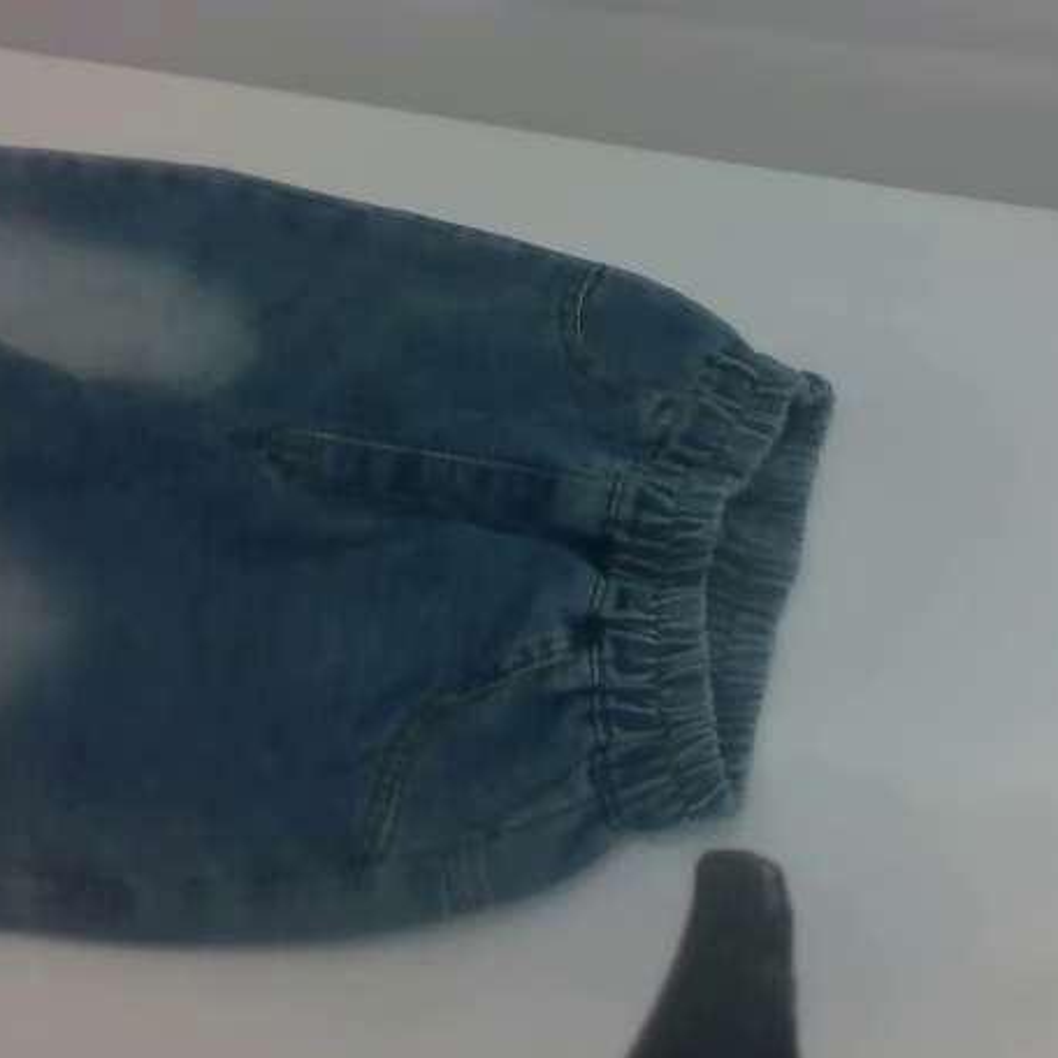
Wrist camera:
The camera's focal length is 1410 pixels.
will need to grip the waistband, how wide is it 6.5 centimetres
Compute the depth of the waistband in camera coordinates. 50.5 centimetres
